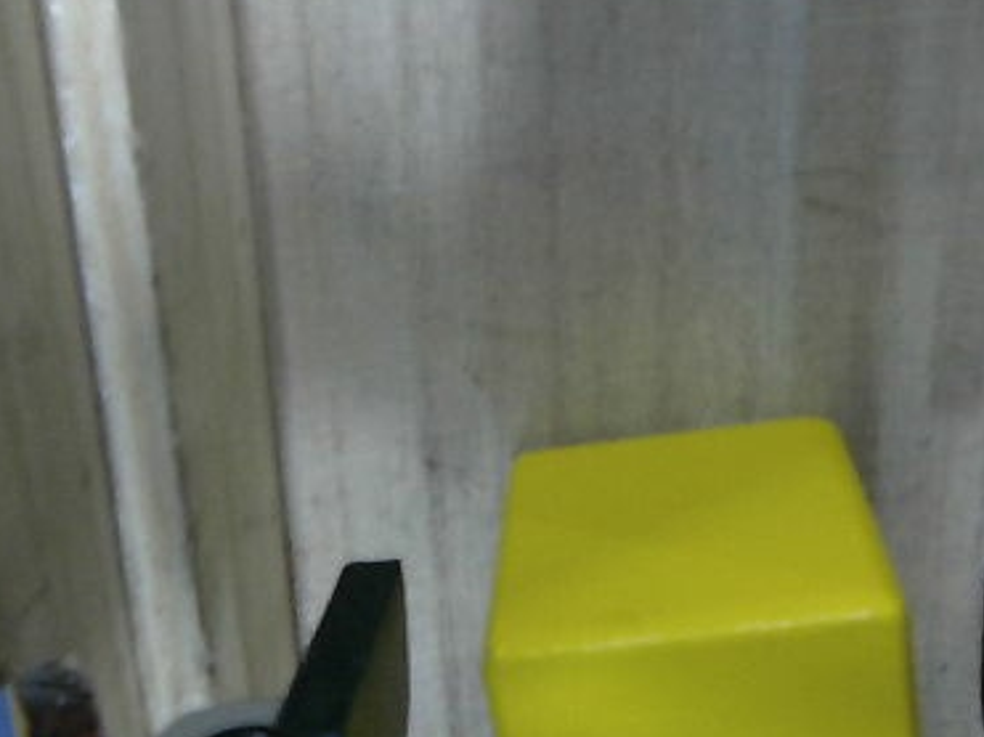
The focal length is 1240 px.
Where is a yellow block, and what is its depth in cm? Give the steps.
Position in the image: (698, 674)
Opposite edges: (485, 669), (905, 631)
Size in pixels = √((905 − 485)² + (669 − 631)²) = 422 px
Actual size ≈ 4.6 cm
Depth = focal length × actual size / size in pixels = 1240 × 4.6 / 422 = 13.5 cm
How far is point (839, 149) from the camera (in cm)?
16.9
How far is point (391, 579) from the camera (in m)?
0.141
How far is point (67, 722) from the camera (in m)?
0.137
